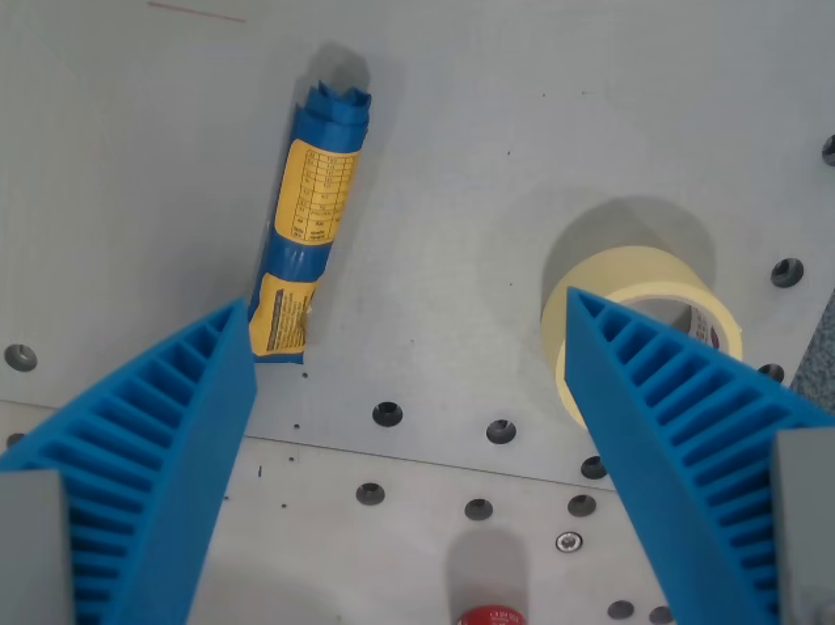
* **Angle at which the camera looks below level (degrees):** 64 degrees
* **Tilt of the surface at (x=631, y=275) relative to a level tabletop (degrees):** 90 degrees
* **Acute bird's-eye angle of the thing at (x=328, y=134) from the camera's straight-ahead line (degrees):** 18 degrees
